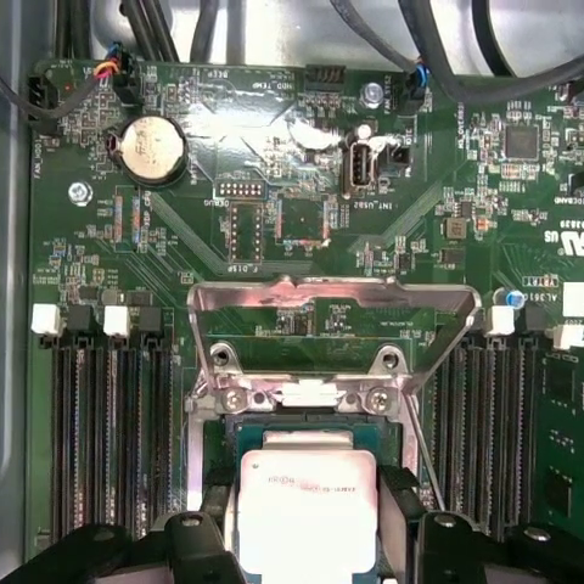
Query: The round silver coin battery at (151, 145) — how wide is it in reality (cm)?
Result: 2.3 centimeters
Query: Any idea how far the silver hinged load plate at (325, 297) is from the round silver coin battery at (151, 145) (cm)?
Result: 7.4 centimeters
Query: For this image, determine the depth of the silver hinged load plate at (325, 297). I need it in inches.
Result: 6.4 inches
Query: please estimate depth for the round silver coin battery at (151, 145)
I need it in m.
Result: 0.151 meters
